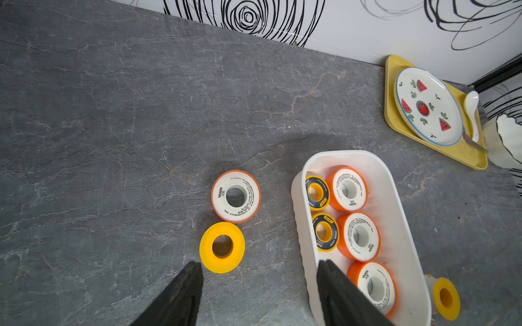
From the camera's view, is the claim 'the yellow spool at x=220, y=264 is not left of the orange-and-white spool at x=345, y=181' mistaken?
yes
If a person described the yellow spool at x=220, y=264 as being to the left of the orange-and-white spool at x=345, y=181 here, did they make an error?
no
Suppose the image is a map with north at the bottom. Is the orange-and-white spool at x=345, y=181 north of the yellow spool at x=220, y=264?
no
